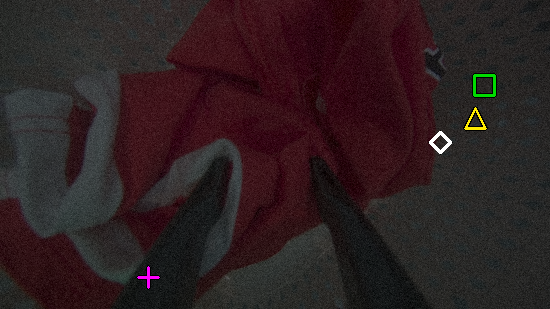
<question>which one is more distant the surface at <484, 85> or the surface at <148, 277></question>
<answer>The more distant is the surface at <484, 85>.</answer>
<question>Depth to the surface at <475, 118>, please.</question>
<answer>Its depth is about 13.7 cm.</answer>
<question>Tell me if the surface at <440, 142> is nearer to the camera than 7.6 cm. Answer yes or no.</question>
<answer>no</answer>
